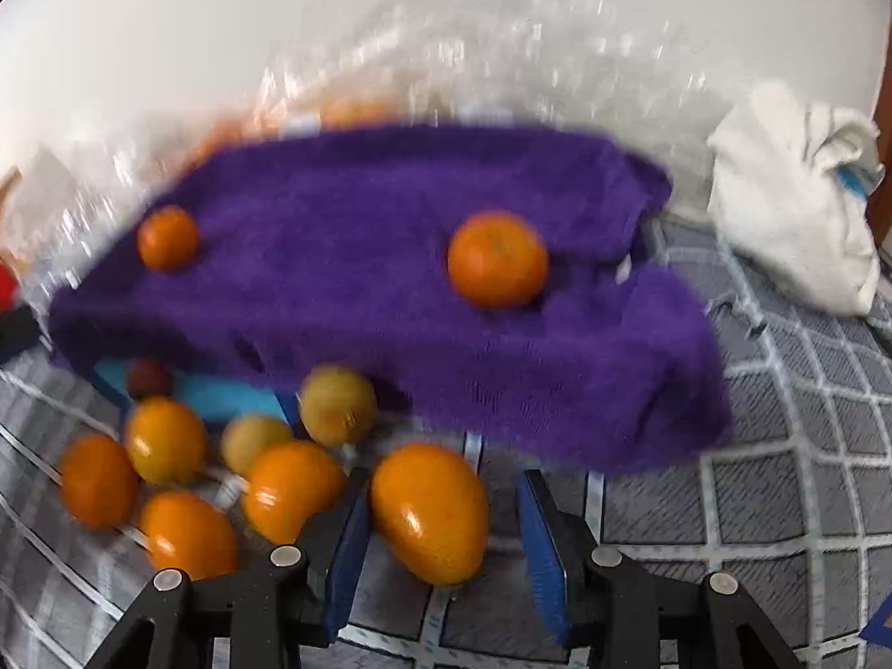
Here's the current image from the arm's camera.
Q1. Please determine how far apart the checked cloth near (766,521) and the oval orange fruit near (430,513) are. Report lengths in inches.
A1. 4.6

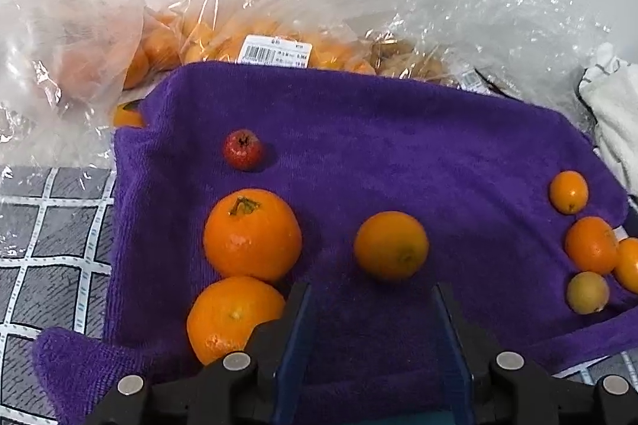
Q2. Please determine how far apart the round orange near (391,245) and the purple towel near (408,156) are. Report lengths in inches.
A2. 4.1

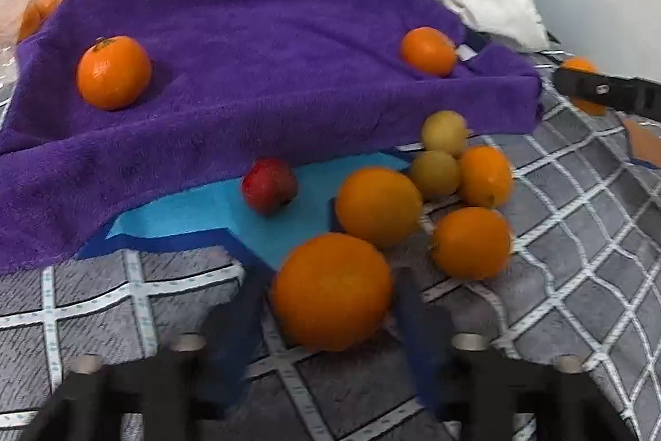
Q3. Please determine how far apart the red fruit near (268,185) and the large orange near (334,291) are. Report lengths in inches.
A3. 2.2

